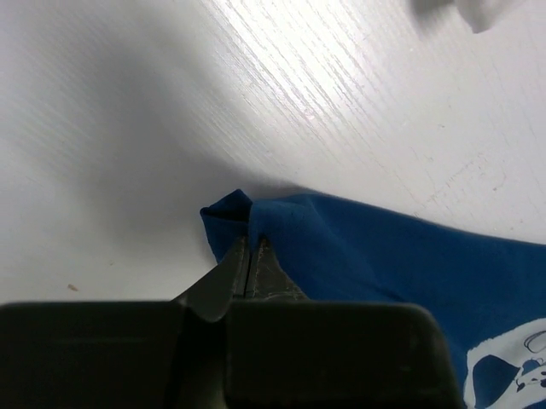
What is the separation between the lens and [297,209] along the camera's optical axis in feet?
0.620

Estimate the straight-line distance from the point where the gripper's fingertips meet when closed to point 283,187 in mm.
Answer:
51

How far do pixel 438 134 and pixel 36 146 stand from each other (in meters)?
0.210

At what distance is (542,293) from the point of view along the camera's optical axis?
0.881 ft

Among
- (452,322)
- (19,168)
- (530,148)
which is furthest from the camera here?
(452,322)

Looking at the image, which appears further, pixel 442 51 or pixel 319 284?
pixel 319 284

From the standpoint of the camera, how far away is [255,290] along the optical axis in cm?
8.7

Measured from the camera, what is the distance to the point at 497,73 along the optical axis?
0.178 meters

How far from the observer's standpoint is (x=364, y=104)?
0.174 meters

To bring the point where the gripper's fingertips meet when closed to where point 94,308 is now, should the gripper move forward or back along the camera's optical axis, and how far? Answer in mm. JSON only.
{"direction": "back", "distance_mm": 115}

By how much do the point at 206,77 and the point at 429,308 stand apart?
230mm

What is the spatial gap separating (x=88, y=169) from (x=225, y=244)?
82mm

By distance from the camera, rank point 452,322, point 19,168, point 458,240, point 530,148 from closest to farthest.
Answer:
point 19,168 < point 530,148 < point 458,240 < point 452,322

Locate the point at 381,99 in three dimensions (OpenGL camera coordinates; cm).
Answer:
(6.0, 5.7, -17.4)

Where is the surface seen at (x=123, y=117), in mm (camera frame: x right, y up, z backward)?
(-67, 43, -156)

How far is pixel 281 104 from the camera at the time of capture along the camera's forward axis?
166mm

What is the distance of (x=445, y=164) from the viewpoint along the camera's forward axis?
0.200 metres

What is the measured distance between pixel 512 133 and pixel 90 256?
25.8 centimetres

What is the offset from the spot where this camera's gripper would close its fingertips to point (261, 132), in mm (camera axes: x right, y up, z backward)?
(3, 55, -22)

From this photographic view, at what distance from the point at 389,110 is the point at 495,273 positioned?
16.3 centimetres

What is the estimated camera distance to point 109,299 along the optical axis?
0.677ft

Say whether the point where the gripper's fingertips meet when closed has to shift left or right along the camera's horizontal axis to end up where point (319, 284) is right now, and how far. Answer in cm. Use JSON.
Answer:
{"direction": "right", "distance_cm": 3.9}

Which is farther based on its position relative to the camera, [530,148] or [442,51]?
[530,148]

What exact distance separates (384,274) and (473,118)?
0.370ft

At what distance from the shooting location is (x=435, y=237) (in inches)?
8.86

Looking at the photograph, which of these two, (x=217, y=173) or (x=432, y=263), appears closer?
(x=217, y=173)

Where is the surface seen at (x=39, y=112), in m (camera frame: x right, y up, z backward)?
(-0.102, 0.043, -0.149)
